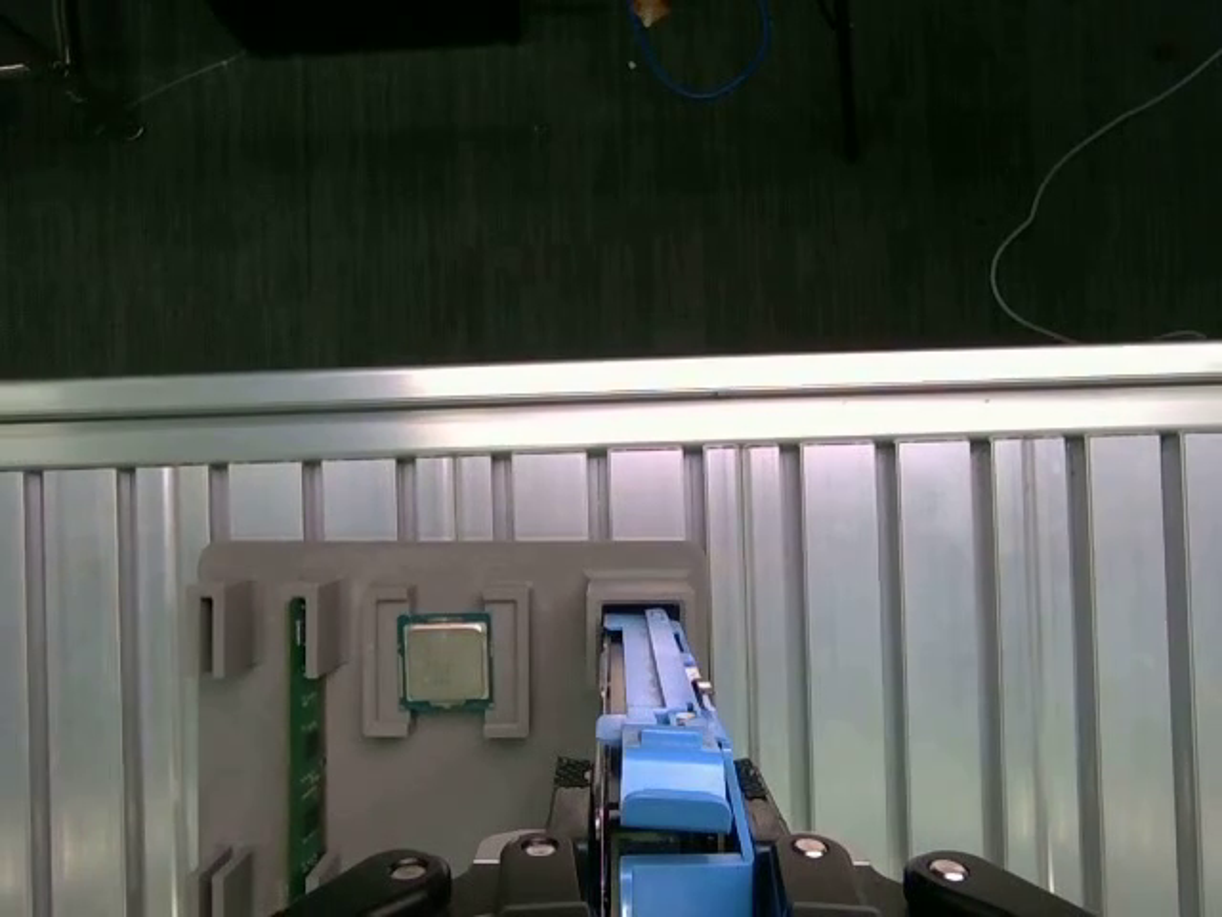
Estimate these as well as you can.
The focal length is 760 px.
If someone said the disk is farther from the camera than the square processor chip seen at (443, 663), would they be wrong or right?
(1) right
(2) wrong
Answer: (2)
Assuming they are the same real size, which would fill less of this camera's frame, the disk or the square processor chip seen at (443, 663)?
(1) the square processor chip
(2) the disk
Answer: (1)
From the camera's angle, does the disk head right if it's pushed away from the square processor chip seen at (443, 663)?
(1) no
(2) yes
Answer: (2)
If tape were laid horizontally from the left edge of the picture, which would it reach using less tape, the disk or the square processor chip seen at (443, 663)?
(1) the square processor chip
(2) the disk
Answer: (1)
